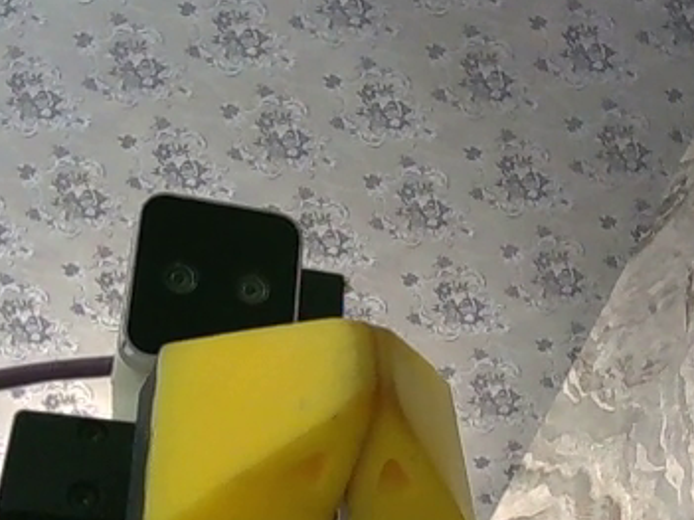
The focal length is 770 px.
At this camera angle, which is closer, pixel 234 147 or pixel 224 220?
pixel 224 220

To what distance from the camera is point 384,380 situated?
3.83 inches

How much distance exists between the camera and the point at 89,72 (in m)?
0.64

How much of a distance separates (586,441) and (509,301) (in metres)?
0.16

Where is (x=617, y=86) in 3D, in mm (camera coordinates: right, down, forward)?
(223, -142, 662)

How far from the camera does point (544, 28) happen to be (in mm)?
657

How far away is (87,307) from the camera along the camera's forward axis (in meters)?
0.64

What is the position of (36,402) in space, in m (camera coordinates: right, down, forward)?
(-0.262, 0.120, 0.632)

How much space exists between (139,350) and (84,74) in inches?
20.30

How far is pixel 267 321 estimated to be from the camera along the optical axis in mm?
193

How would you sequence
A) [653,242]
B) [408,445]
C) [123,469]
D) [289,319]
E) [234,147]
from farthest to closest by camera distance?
[234,147] → [653,242] → [289,319] → [123,469] → [408,445]

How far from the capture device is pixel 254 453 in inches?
3.80

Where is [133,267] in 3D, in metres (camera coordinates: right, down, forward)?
(-0.052, 0.002, 0.186)

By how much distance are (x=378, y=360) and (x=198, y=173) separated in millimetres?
566

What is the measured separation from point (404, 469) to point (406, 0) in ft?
1.97

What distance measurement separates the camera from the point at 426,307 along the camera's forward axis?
0.66m

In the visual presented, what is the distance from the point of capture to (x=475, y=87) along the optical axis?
0.66 meters

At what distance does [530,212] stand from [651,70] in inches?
5.97

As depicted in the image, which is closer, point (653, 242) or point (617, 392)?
point (617, 392)

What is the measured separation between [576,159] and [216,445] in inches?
23.94

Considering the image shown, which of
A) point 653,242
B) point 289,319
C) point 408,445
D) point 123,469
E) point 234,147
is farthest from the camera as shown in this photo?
point 234,147

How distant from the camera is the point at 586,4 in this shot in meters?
0.66

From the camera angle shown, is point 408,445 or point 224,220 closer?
point 408,445
